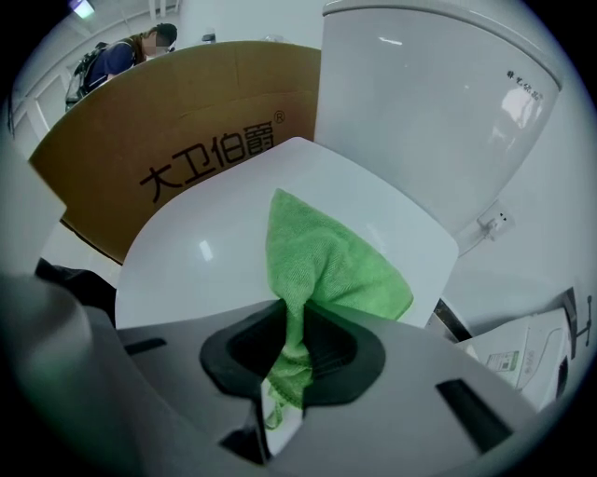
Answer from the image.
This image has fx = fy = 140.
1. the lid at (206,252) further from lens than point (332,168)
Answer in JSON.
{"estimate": false}
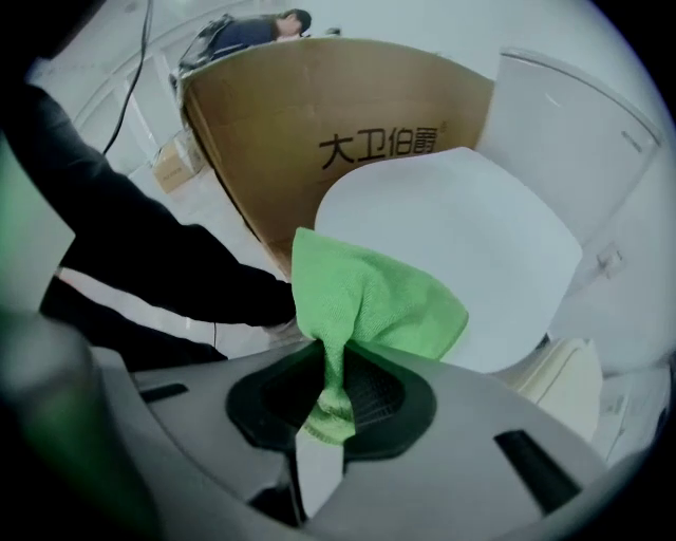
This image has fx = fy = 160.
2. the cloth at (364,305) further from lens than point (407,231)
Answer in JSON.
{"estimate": false}
